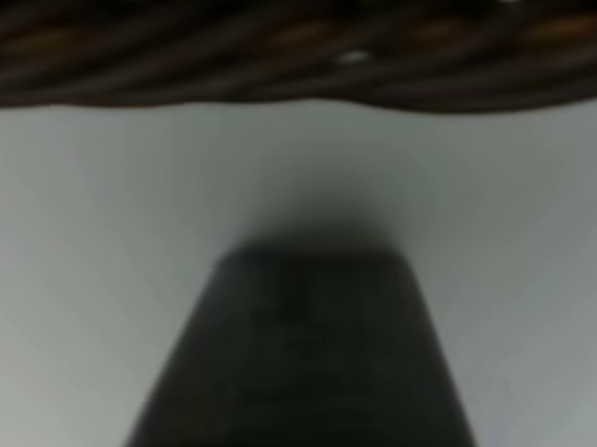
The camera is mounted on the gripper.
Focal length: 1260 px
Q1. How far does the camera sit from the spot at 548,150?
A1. 19.2 cm

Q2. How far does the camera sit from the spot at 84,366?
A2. 19.5 cm

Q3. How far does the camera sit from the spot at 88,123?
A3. 19.1 cm

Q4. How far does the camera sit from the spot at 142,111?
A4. 19.0 cm

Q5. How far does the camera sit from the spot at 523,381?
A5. 19.6 cm

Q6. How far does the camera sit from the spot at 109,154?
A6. 19.1 cm

